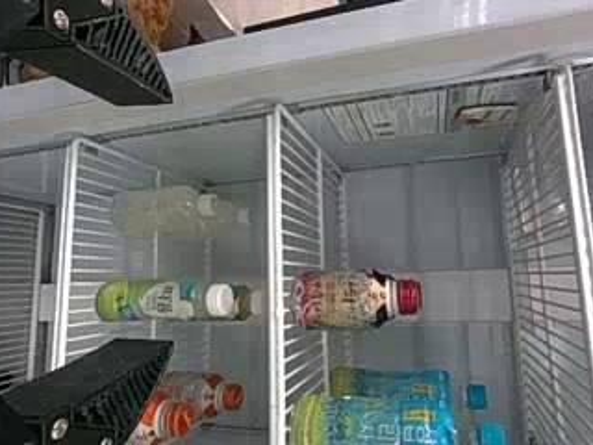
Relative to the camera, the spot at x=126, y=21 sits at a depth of 14 centimetres.
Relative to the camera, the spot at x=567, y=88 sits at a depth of 34 centimetres.
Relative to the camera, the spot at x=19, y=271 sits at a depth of 89 centimetres.
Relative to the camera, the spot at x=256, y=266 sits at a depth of 80 centimetres.
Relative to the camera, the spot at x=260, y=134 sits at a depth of 54 centimetres.
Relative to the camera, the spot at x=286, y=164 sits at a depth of 48 centimetres.
